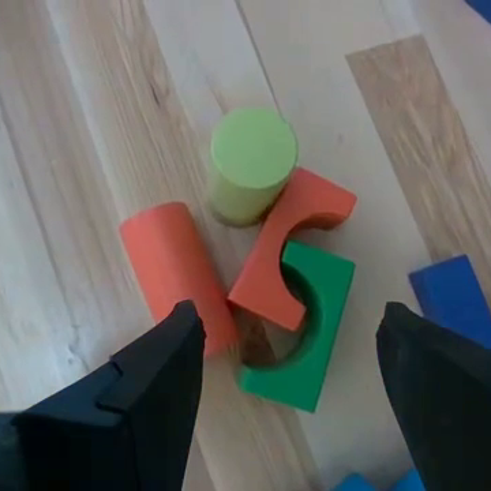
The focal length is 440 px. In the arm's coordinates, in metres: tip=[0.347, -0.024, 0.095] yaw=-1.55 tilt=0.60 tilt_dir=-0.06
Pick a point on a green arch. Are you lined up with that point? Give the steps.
Green arch: at (311, 328)
Going straight down, the gripper lands at: (262, 341)
Offset right in the image: about 0.018 m
Offset up in the image: about 0.005 m
Image right, in the arm's axes = (cos(yaw), sin(yaw)) = (cos(-1.55), sin(-1.55)) = (0.021, -1.000)
Image up, in the arm's axes = (-sin(yaw), cos(yaw)) = (1.000, 0.021)
Move = offset right * image right + offset up * image up = 0.018 * (0.021, -1.000) + 0.005 * (1.000, 0.021) = (0.005, -0.018) m
Goal = tip + move = (0.347, -0.024) + (0.005, -0.018) = (0.352, -0.042) m
Distance to move = sqrt(0.005^2 + (-0.018)^2) = 0.019 m
Lined up (within 0.02 m)? 0.019 < 0.02, so yes
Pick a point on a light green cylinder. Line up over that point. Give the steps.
Light green cylinder: at (251, 156)
Going straight down, the gripper lands at: (262, 341)
Offset right in the image: about -0.008 m
Offset up in the image: about 0.057 m
Image right, in the arm's axes = (cos(yaw), sin(yaw)) = (cos(-1.55), sin(-1.55)) = (0.021, -1.000)
Image up, in the arm's axes = (-sin(yaw), cos(yaw)) = (1.000, 0.021)
Move = offset right * image right + offset up * image up = -0.008 * (0.021, -1.000) + 0.057 * (1.000, 0.021) = (0.057, 0.009) m
Goal = tip + move = (0.347, -0.024) + (0.057, 0.009) = (0.404, -0.015) m
Distance to move = sqrt(0.057^2 + 0.009^2) = 0.058 m
Lined up already (within 0.02 m)? 0.058 >= 0.02, so no
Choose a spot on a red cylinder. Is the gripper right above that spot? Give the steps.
Red cylinder: at (171, 266)
Going straight down, the gripper lands at: (262, 341)
Offset right in the image: about -0.037 m
Offset up in the image: about 0.027 m
Image right, in the arm's axes = (cos(yaw), sin(yaw)) = (cos(-1.55), sin(-1.55)) = (0.021, -1.000)
Image up, in the arm's axes = (-sin(yaw), cos(yaw)) = (1.000, 0.021)
Move = offset right * image right + offset up * image up = -0.037 * (0.021, -1.000) + 0.027 * (1.000, 0.021) = (0.026, 0.038) m
Goal = tip + move = (0.347, -0.024) + (0.026, 0.038) = (0.373, 0.014) m
Distance to move = sqrt(0.026^2 + 0.038^2) = 0.046 m
Lined up (within 0.02 m)? 0.046 >= 0.02, so no
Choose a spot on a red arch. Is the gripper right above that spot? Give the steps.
Red arch: at (266, 262)
Going straight down, the gripper lands at: (262, 341)
Offset right in the image: about 0.000 m
Offset up in the image: about 0.028 m
Image right, in the arm's axes = (cos(yaw), sin(yaw)) = (cos(-1.55), sin(-1.55)) = (0.021, -1.000)
Image up, in the arm's axes = (-sin(yaw), cos(yaw)) = (1.000, 0.021)
Move = offset right * image right + offset up * image up = 0.000 * (0.021, -1.000) + 0.028 * (1.000, 0.021) = (0.028, 0.001) m
Goal = tip + move = (0.347, -0.024) + (0.028, 0.001) = (0.375, -0.023) m
Distance to move = sqrt(0.028^2 + 0.001^2) = 0.028 m
Lined up (within 0.02 m)? 0.028 >= 0.02, so no
